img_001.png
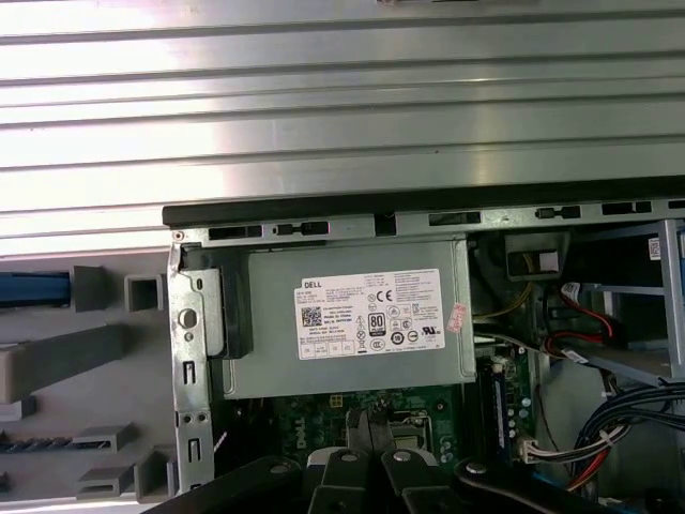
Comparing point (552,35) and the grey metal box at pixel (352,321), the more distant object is point (552,35).
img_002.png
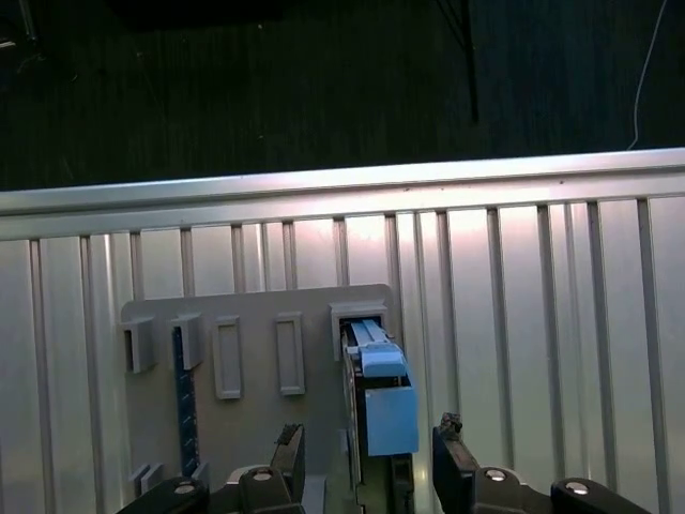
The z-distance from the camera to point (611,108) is 114.6 cm.
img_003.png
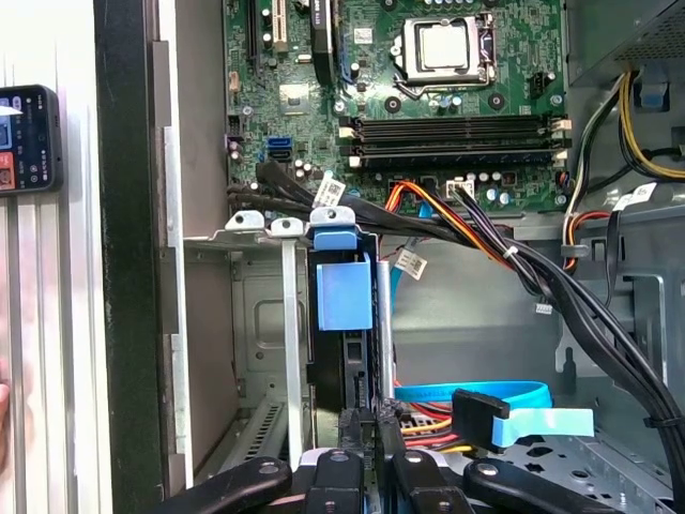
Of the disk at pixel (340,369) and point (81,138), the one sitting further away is point (81,138).
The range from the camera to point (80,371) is 32.3 cm.
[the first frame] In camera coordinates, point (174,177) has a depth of 38.0 cm.
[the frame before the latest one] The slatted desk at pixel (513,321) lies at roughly 32.8 cm from the camera.
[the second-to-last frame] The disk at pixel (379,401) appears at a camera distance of 16.8 cm.
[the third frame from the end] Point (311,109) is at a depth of 38.5 cm.
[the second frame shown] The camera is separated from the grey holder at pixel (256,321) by 31.6 cm.
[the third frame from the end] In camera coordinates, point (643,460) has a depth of 37.2 cm.
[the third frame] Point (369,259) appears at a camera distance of 17.2 cm.
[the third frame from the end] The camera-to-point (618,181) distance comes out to 21.7 cm.
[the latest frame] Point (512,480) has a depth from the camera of 10.5 cm.
